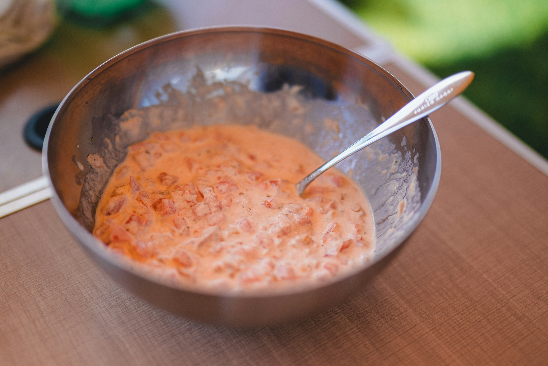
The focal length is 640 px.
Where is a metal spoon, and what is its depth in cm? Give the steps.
Pixel: (400, 119)
Edges: (296, 186), (472, 73)
Size in the image = √((472 - 296)² + (186 - 73)²) = 209 px
True size ≈ 12.1 cm
Depth = focal length · true size / size in the image = 640 · 12.1 / 209 = 37.1 cm
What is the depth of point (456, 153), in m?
0.464
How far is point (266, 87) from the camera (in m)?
0.443
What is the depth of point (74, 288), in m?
0.365
